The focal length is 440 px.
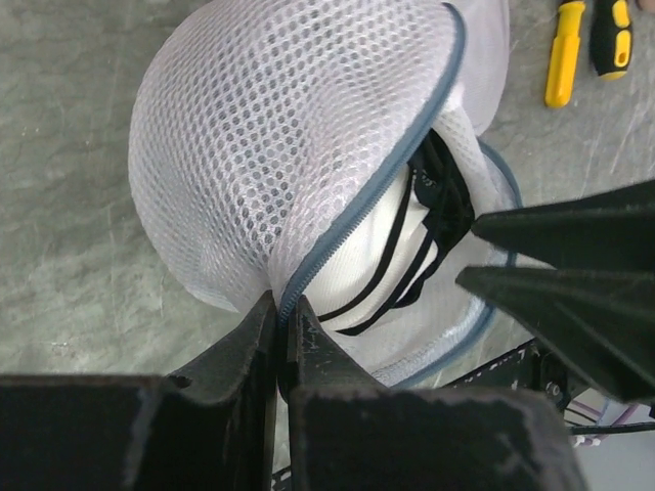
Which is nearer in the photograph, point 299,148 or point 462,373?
point 299,148

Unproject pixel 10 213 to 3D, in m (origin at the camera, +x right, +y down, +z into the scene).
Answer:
(-0.141, -0.014, 0.188)

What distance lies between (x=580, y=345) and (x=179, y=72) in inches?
7.12

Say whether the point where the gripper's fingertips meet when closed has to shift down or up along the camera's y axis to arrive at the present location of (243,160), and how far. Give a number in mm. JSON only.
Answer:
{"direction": "up", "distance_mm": 45}

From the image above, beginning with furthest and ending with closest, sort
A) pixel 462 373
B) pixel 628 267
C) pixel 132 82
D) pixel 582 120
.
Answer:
pixel 582 120 → pixel 462 373 → pixel 132 82 → pixel 628 267

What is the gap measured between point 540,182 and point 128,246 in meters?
0.347

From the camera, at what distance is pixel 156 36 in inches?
8.31

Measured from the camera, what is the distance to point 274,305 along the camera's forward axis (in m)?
0.124

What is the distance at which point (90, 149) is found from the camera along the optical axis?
0.202 m

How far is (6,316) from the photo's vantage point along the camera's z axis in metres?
0.192

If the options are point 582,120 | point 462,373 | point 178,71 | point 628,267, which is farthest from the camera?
point 582,120

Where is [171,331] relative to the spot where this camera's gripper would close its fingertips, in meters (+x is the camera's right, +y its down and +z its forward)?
(-0.071, 0.029, 0.087)

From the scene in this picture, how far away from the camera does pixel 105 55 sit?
0.201 metres

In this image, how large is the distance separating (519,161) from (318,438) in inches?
15.49

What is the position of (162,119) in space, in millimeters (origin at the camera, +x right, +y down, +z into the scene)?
(-57, -43, 148)

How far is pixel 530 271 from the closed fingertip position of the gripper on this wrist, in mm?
93

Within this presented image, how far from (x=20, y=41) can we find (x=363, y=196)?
0.171m

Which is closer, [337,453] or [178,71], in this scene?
[337,453]

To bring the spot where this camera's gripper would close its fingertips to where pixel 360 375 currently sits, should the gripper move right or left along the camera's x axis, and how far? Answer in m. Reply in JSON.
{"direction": "right", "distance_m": 0.020}

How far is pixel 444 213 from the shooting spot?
0.222 meters

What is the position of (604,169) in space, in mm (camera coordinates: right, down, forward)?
(279, -77, 457)

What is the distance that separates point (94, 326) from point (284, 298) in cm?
14.3

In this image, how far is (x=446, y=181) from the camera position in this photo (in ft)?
0.715

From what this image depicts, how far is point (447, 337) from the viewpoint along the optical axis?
0.193m

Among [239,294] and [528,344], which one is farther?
[528,344]

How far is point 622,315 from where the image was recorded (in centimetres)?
15.0

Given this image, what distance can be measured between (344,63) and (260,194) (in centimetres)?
4.8
